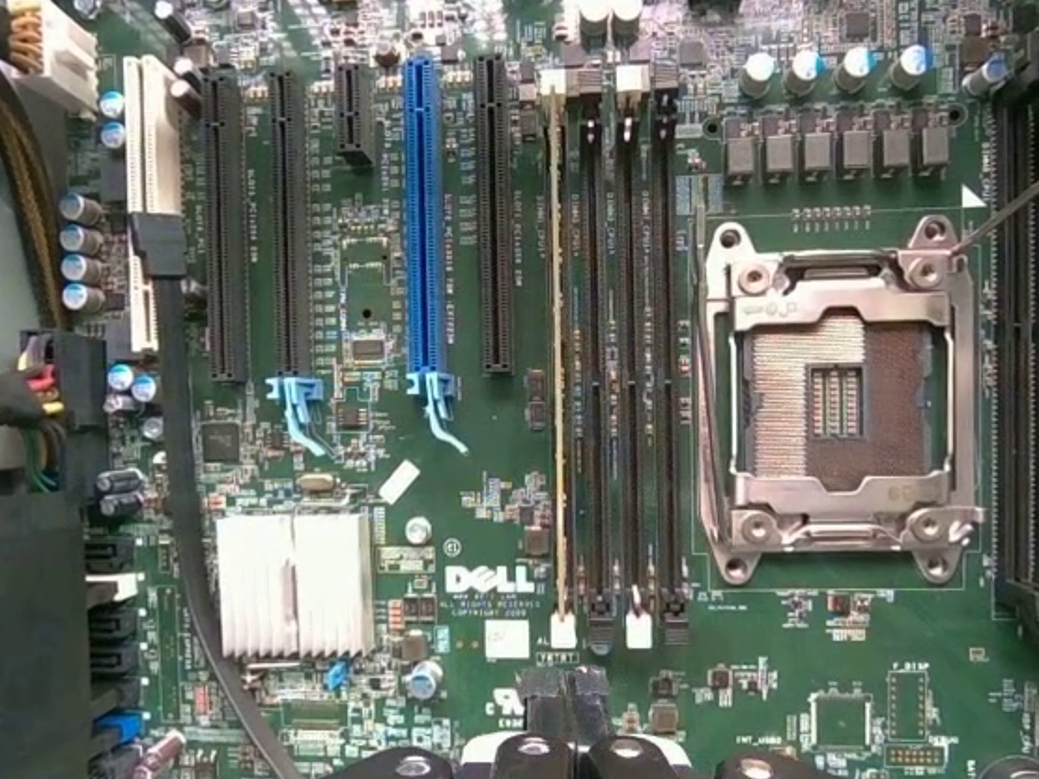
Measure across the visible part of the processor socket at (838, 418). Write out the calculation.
Real span ≈ 8.3 cm
Edges: (833, 253), (842, 550)
Span in pixels = √((842 − 833)² + (550 − 253)²) = 297 px
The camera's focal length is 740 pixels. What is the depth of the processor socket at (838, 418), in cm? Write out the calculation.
Distance from the camera = focal length × real span ÷ span in pixels = 740 × 8.3 ÷ 297 = 20.7 cm
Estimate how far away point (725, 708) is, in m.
0.216
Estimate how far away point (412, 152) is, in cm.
21.2
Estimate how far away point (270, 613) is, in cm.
21.9
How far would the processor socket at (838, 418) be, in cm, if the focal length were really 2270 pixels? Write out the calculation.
Distance from the camera = focal length × real span ÷ span in pixels = 2270 × 8.3 ÷ 297 = 63.4 cm
